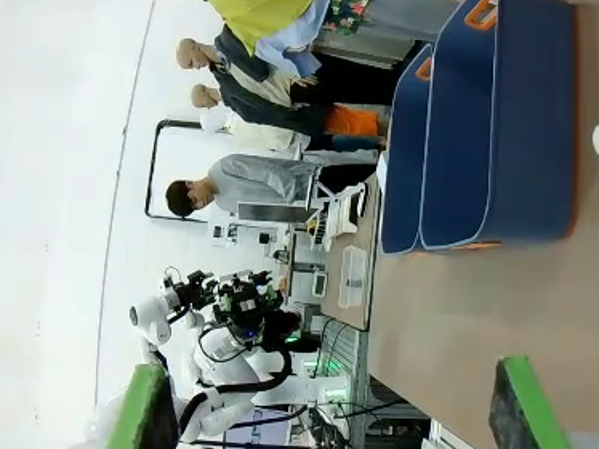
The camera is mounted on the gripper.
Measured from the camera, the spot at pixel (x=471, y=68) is 0.70 meters away.
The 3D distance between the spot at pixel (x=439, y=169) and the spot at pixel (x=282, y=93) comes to 2.88 meters.
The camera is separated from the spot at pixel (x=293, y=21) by 2.45 meters.
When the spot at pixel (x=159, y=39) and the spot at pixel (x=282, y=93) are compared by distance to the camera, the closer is the spot at pixel (x=282, y=93).
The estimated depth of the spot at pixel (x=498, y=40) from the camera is 0.51 meters.
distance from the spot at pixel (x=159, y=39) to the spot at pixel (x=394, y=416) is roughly 3.98 meters
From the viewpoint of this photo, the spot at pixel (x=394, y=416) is 2.14 meters away.
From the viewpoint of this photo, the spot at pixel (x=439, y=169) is 0.69 meters away.
